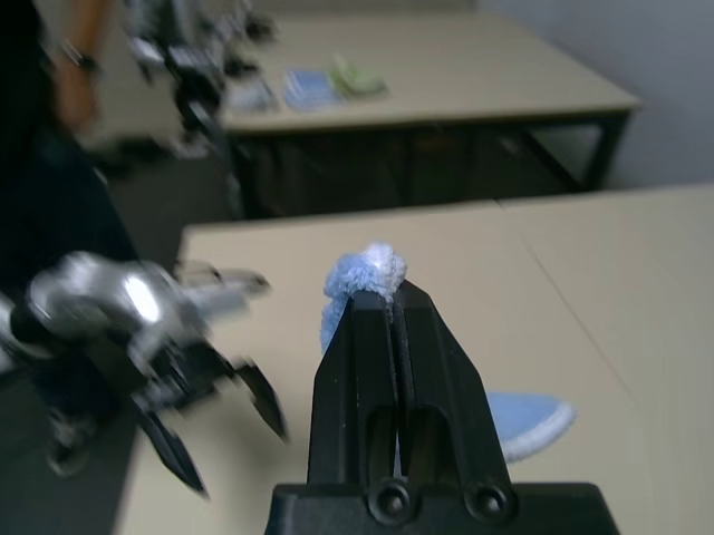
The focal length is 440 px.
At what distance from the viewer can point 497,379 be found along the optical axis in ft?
1.723

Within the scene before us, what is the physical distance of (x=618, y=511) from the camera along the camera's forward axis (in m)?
0.414

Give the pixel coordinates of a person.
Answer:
(57,134)

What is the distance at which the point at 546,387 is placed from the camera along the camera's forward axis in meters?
0.517
